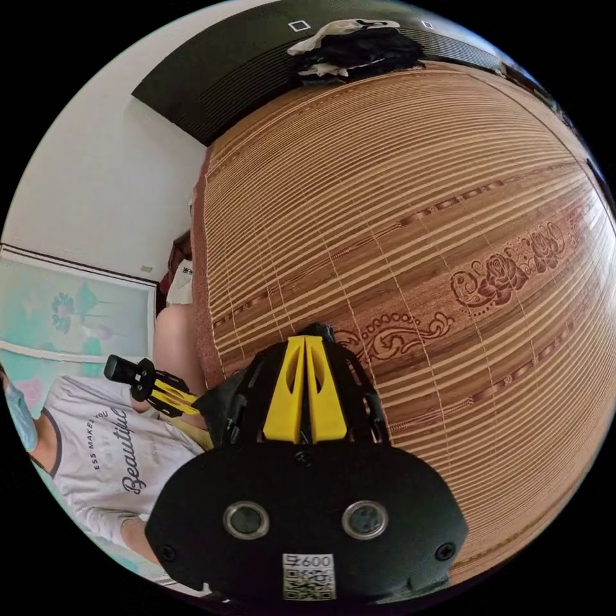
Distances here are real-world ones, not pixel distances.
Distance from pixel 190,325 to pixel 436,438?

About 0.626 m.

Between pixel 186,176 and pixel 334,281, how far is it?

My estimate is 1.451 m.

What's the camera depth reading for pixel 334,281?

0.237 m, roughly.

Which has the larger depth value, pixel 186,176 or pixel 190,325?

Pixel 186,176, it's more distant.

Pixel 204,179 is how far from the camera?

I'd estimate 0.485 m.

